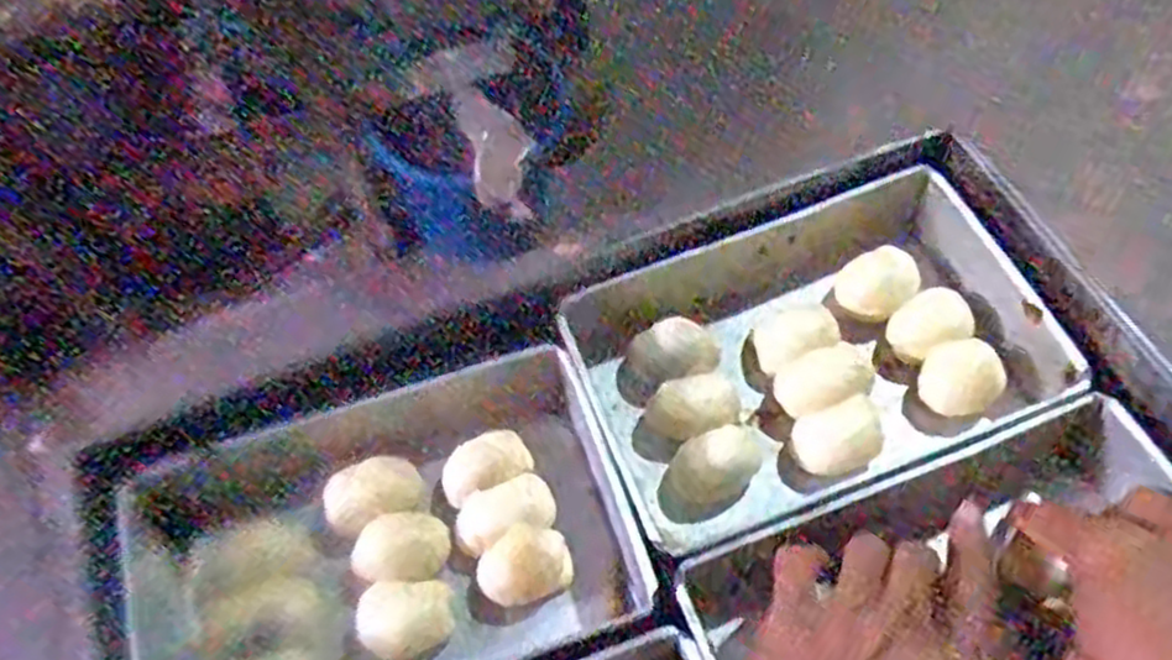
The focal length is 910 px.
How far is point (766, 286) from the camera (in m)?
0.42
